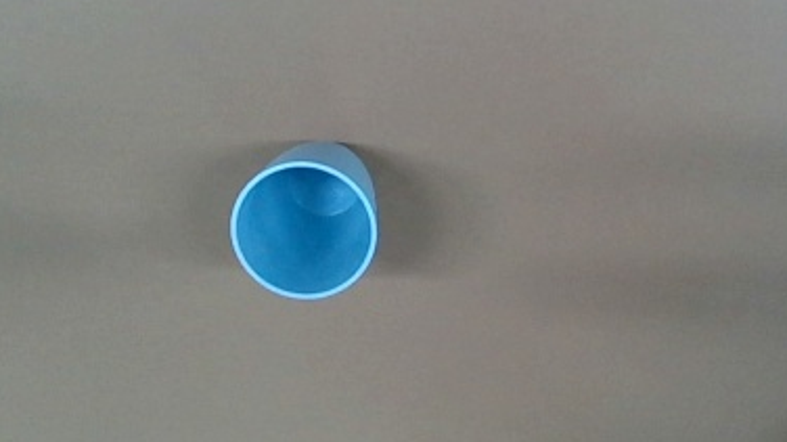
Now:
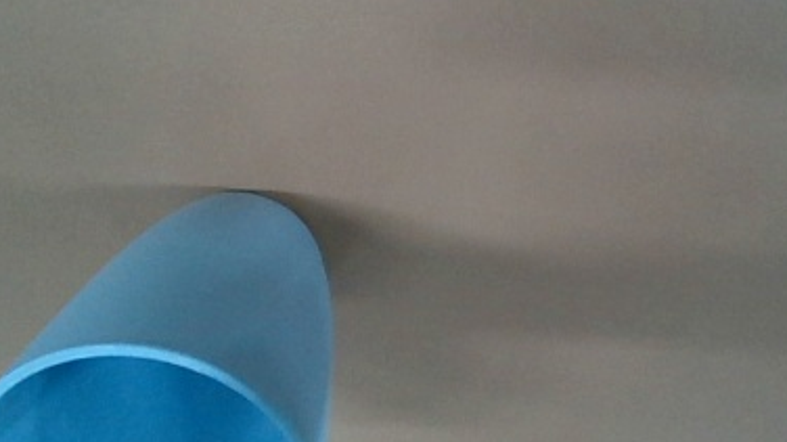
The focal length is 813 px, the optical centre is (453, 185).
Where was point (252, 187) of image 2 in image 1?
[332, 138]
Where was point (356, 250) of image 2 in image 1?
[384, 171]
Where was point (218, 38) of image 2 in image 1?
[319, 64]
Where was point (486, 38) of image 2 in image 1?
[445, 60]
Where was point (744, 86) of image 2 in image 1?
[569, 80]
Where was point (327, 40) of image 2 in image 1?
[370, 63]
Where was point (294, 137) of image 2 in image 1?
[353, 111]
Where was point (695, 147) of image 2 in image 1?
[549, 111]
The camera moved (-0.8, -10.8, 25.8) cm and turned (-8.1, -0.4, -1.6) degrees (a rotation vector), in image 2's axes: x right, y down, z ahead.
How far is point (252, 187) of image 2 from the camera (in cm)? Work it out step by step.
In image 1: (332, 138)
Lens distortion: small
With the camera's turn undone = (332, 138) rotated by (8.1, 0.4, 1.6) degrees = (339, 18)
Parallax in y = 18 - 187 = -169 px
Pixels from centre = 18 - 185 = -167 px
Depth = (focal length · move down - pixels from centre · move ahead) / parallax = (813 · (-10.8) - (-167) · 25.8) / (-169) = (-8780.4 - (-4308.6)) / (-169) = -4471.8 / (-169) = 26.5 cm
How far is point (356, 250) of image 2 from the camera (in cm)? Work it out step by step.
In image 1: (384, 171)
Lens distortion: small
With the camera's turn undone = (384, 171) rotated by (8.1, 0.4, 1.6) degrees = (391, 53)
Parallax in y = 53 - 250 = -197 px
Pixels from centre = 53 - 185 = -132 px
Depth = (focal length · move down - pixels from centre · move ahead) / parallax = (813 · (-10.8) - (-132) · 25.8) / (-197) = (-8780.4 - (-3405.6)) / (-197) = -5374.8 / (-197) = 27.3 cm
